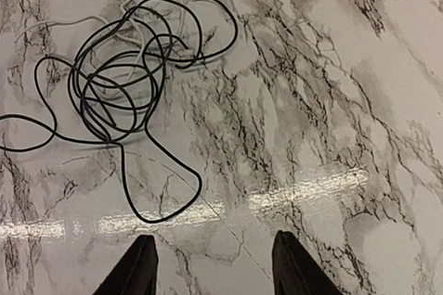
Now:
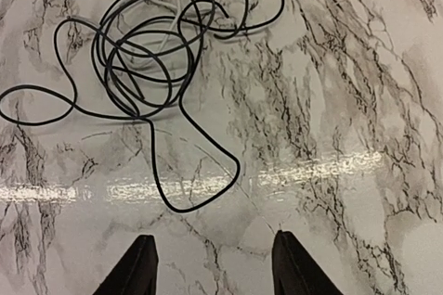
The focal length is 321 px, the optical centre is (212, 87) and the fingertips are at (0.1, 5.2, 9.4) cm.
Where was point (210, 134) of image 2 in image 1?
[174, 154]
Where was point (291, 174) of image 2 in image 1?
[249, 186]
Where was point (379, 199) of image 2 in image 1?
[336, 204]
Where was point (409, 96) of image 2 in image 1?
[358, 108]
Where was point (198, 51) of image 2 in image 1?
[161, 81]
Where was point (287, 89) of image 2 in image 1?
[242, 110]
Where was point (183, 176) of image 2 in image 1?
[153, 192]
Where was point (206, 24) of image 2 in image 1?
[166, 56]
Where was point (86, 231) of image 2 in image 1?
[70, 246]
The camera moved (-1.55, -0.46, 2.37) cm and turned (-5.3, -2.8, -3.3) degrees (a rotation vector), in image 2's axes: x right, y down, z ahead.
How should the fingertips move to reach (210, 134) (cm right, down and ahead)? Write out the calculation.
Same point in image 1: (174, 154)
Lens distortion: small
Corrected for the turn = (174, 154) rotated by (5.3, 2.8, 3.3) degrees = (187, 121)
Disparity in x = 187 - 210 = -23 px
Pixels from centre = 187 - 212 = -25 px
Depth = (focal length * move right - pixels from centre * move ahead) / disparity = (321 * (-1.55) - (-25) * 2.37) / (-23) = (-497.55 - (-59.25)) / (-23) = -438.3 / (-23) = 19.1 cm
Right of the camera = (x - centre x) * depth / focal length = (210 - 212) * 19.1 / 321 = -0.1 cm
Down from the camera = (y - centre y) * depth / focal length = (134 - 87) * 19.1 / 321 = 2.8 cm
Offset = (right, down, depth) - fingertips = (-0.1, 2.8, 19.1) - (0.1, 5.2, 9.4) = (-0.2, -2.4, 9.7) cm
Is that point where the fingertips would close? no
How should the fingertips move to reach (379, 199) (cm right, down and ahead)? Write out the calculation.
Same point in image 1: (336, 204)
Lens distortion: too large to triangulate
Estimated depth ≈ 16.9 cm
Right of the camera ≈ 10.2 cm
Down from the camera ≈ 6.8 cm
Offset = (right, down, depth) - fingertips = (10.2, 6.8, 16.9) - (0.1, 5.2, 9.4) = (10.1, 1.6, 7.5) cm
Is that point where the fingertips would close? no
